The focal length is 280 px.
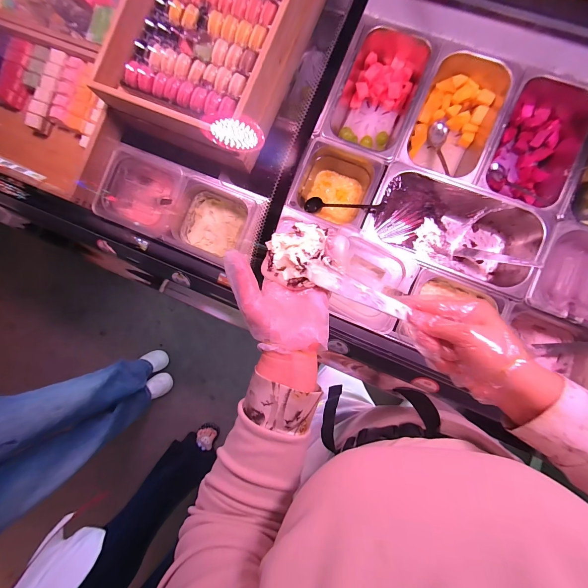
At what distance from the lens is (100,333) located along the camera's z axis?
1.416 meters

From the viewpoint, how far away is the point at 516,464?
0.260m

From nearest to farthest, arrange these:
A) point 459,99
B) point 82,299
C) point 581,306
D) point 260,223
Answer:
point 260,223 < point 581,306 < point 459,99 < point 82,299

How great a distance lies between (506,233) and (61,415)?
1292 millimetres

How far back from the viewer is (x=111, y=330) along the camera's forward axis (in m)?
1.428

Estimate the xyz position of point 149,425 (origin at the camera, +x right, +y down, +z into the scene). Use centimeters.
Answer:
(-71.7, 65.1, 138.8)

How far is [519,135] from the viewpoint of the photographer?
606mm

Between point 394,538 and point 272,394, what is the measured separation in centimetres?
15.5

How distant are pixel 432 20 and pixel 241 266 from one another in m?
0.660

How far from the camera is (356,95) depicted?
0.647 meters

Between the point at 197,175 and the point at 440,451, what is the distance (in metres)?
0.642

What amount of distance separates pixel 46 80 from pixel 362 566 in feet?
3.236

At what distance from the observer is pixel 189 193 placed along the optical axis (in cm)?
62.8

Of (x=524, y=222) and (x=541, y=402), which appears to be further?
(x=524, y=222)

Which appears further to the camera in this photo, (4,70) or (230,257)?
(4,70)

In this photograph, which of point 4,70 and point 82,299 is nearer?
point 4,70

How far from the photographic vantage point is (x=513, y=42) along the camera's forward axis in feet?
1.791

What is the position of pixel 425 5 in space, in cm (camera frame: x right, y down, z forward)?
(25.9, -56.8, 55.1)

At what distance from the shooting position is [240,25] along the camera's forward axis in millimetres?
496

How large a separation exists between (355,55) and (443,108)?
22.3 centimetres

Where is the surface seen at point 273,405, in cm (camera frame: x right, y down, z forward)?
(-2.2, 12.1, 30.4)

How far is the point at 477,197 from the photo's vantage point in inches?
21.21

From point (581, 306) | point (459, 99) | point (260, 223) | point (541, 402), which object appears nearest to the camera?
point (541, 402)
